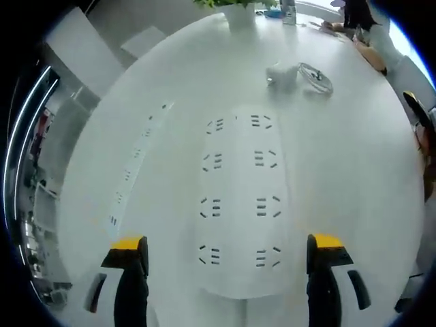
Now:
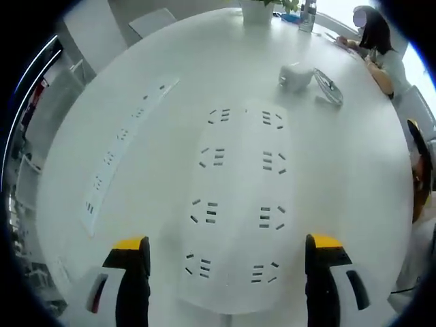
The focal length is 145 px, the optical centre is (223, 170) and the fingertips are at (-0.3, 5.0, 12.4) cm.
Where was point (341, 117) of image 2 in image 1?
[333, 105]
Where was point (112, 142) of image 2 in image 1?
[127, 161]
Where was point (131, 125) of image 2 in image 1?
[142, 143]
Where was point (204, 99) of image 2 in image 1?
[201, 112]
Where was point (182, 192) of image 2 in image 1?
[192, 195]
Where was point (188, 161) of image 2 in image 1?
[194, 169]
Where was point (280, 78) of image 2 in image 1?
[267, 79]
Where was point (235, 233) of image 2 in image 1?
[236, 222]
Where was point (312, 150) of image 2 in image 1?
[305, 142]
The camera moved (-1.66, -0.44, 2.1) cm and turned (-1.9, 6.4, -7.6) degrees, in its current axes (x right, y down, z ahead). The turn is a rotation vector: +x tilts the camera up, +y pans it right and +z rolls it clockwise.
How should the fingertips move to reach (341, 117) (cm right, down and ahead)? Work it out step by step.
Same point in image 1: (333, 105)
Lens distortion: too large to triangulate
Estimated depth: about 16.9 cm
Right of the camera: about 19.8 cm
Down from the camera: about -8.9 cm
From the fingertips = (right, down, depth) - fingertips = (19.8, -8.9, 16.9) - (-0.3, 5.0, 12.4) = (20.1, -13.9, 4.5) cm
Is that point where the fingertips would close? no
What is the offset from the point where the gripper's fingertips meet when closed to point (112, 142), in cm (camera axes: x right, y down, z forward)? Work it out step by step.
Same point in image 1: (127, 161)
Lens distortion: too large to triangulate
Estimated depth: about 15.7 cm
Right of the camera: about -15.7 cm
Down from the camera: about -4.0 cm
From the fingertips = (right, down, depth) - fingertips = (-15.7, -4.0, 15.7) - (-0.3, 5.0, 12.4) = (-15.4, -9.0, 3.3) cm
Is that point where the fingertips would close? no
